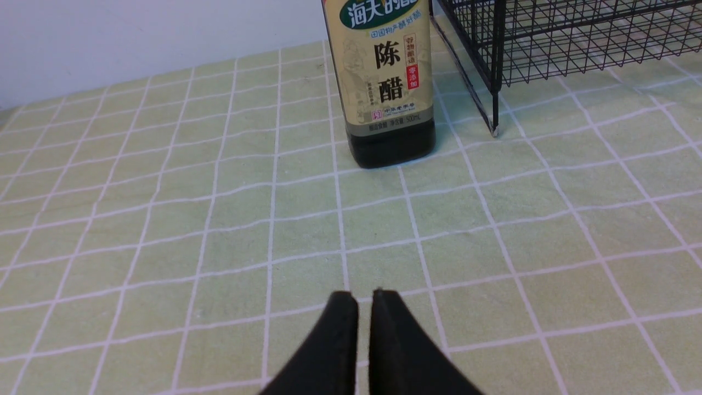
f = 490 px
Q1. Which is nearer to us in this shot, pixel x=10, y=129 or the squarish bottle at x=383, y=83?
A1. squarish bottle at x=383, y=83

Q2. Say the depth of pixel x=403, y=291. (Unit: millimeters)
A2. 301

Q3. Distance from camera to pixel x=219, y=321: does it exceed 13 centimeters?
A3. Yes

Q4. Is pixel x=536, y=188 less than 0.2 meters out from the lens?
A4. No

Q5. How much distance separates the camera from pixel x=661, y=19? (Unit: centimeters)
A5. 47.7

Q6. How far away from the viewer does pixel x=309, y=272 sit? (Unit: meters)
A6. 0.325

